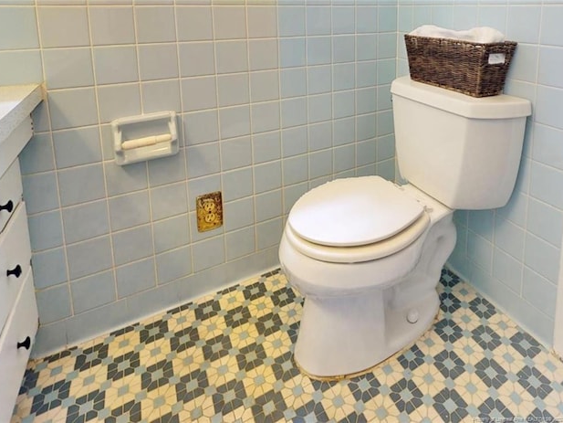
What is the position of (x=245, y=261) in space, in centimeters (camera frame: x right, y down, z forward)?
(-14, 20, 186)

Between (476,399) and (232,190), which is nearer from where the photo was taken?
(476,399)

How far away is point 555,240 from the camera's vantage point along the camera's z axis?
1.42m

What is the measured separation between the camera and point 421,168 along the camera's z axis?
61.6 inches

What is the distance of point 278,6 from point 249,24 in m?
0.13

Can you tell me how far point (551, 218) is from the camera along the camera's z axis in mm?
1418

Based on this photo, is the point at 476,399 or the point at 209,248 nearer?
the point at 476,399

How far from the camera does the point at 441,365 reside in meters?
1.44

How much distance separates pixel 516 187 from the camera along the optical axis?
1.51 m

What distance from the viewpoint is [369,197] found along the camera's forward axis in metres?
1.44

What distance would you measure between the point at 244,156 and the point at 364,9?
0.73 meters

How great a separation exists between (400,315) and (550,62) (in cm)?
88

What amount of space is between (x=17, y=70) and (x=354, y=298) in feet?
3.67

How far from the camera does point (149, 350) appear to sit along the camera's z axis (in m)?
1.55

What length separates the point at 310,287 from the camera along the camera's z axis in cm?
126

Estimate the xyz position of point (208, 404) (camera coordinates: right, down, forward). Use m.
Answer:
(-0.21, 0.54, 1.34)

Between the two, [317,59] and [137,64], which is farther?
[317,59]

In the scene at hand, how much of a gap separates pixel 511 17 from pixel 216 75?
0.91 metres

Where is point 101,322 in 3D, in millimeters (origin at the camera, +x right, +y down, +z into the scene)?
(-612, 379, 1609)

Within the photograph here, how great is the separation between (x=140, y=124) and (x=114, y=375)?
0.78 meters

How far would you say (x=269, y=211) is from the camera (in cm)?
184
